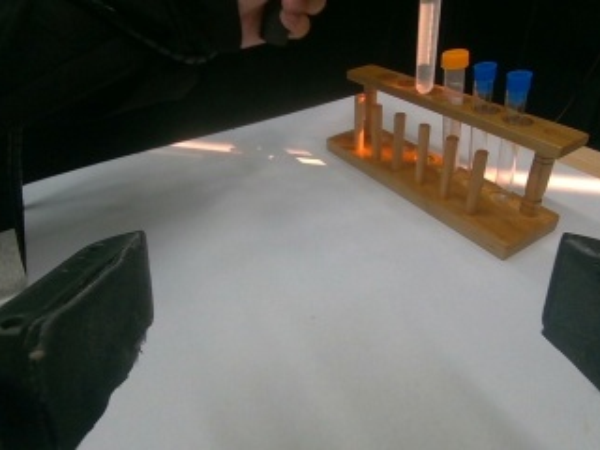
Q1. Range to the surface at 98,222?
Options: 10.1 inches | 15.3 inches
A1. 15.3 inches

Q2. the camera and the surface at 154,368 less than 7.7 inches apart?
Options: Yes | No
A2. No

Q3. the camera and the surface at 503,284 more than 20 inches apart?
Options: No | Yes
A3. No

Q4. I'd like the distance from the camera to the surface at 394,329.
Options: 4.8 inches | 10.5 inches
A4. 10.5 inches

